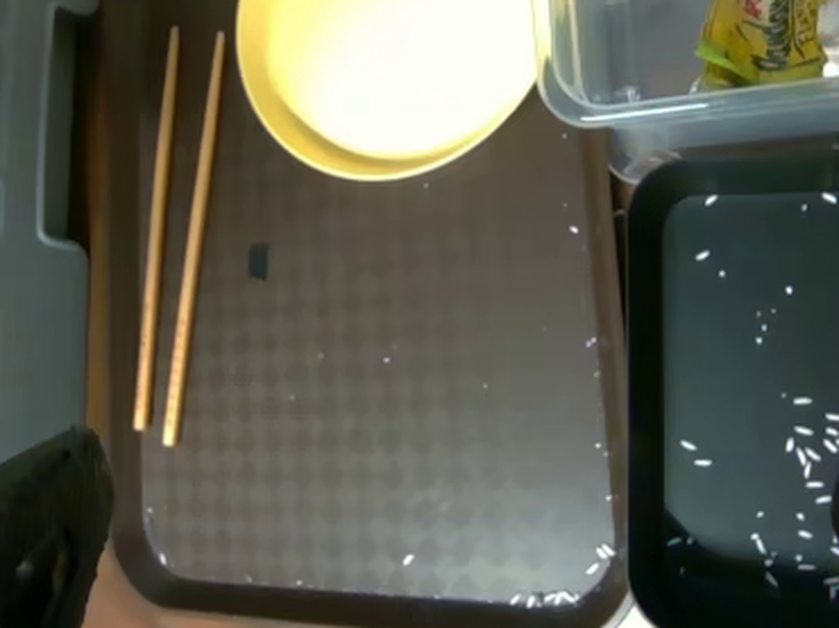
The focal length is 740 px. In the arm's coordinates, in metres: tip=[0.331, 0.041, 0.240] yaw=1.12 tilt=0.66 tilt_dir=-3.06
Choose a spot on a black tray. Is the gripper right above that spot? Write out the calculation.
Black tray: at (719, 386)
Where the gripper would land: (672, 378)
Error right in the picture ~ 0.019 m
Error up in the picture ~ -0.003 m
Picture right, in the arm's axes = (cos(yaw), sin(yaw)) = (cos(1.12), sin(1.12)) = (0.436, 0.900)
Picture up, in the arm's axes = (-sin(yaw), cos(yaw)) = (-0.900, 0.436)
Move = error right * picture right + error up * picture up = 0.019 * (0.436, 0.900) + (-0.003) * (-0.900, 0.436) = (0.011, 0.016) m
Goal = tip + move = (0.331, 0.041) + (0.011, 0.016) = (0.342, 0.057) m
Length of the move = sqrt(0.011**2 + 0.016**2) = 0.019 m
Lined up (within 0.02 m)? 0.019 < 0.02, so yes
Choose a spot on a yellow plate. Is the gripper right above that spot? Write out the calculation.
Yellow plate: at (386, 37)
Where the gripper would land: (672, 378)
Error right in the picture ~ -0.141 m
Error up in the picture ~ 0.174 m
Picture right, in the arm's axes = (cos(yaw), sin(yaw)) = (cos(1.12), sin(1.12)) = (0.436, 0.900)
Picture up, in the arm's axes = (-sin(yaw), cos(yaw)) = (-0.900, 0.436)
Move = error right * picture right + error up * picture up = -0.141 * (0.436, 0.900) + 0.174 * (-0.900, 0.436) = (-0.218, -0.051) m
Goal = tip + move = (0.331, 0.041) + (-0.218, -0.051) = (0.113, -0.010) m
Length of the move = sqrt((-0.218)**2 + (-0.051)**2) = 0.224 m
Lined up (within 0.02 m)? 0.224 >= 0.02, so no
